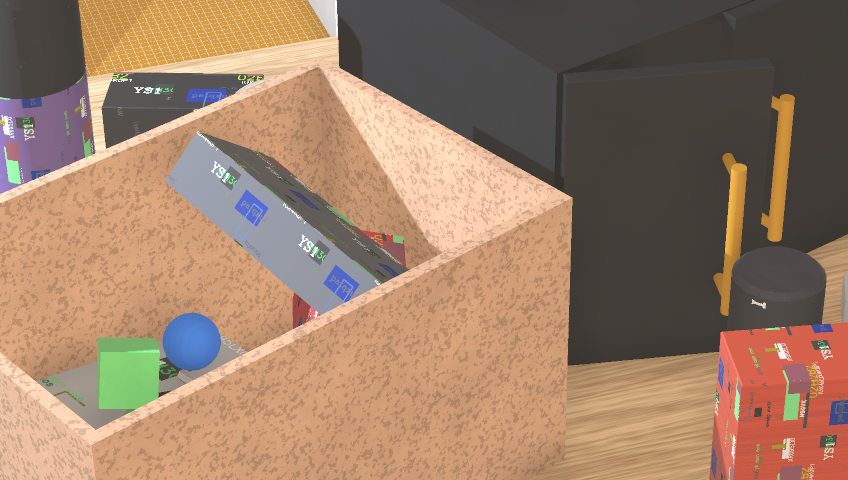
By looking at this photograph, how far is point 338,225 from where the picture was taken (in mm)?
1473

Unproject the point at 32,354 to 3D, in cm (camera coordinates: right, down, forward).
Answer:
(-27.1, 7.9, 151.0)

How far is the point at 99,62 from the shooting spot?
3.619m

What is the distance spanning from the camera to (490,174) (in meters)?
1.474

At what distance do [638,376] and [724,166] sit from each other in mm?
179

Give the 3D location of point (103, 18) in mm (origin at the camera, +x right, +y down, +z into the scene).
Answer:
(-551, -380, 3749)

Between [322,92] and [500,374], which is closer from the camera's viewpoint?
[500,374]

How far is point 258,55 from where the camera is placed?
205.5 cm

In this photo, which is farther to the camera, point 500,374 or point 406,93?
point 406,93

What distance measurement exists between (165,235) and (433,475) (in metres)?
0.266

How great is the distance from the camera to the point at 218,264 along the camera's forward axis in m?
1.598

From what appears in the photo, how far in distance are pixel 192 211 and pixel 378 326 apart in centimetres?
25.8

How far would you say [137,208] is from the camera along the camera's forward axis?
4.988ft

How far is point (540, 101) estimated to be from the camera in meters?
1.543

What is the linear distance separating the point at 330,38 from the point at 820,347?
86.1 cm

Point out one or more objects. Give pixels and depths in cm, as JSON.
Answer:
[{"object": "box", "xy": [281, 222], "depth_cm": 142.9}, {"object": "cube", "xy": [127, 372], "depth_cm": 143.2}]

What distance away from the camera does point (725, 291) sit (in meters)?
1.580
